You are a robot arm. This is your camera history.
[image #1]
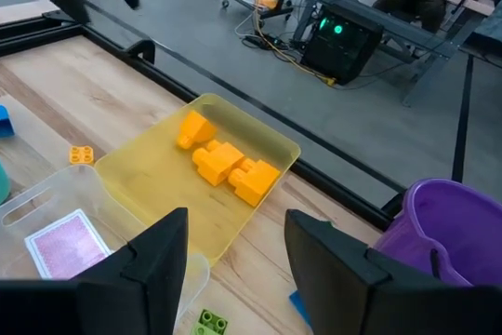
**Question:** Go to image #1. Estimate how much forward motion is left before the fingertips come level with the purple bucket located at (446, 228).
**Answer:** Roughly 255 millimetres

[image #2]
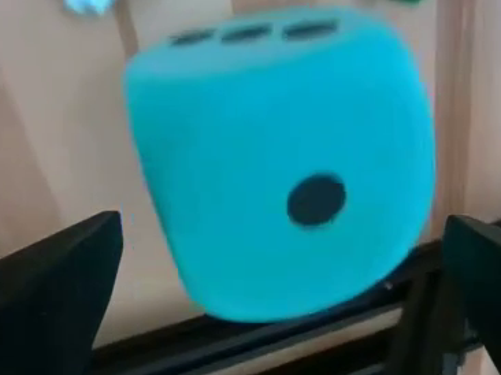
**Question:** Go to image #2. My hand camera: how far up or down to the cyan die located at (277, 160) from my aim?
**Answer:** 16 millimetres up

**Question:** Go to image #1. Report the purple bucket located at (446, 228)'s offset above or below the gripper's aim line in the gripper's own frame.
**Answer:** 162 millimetres down

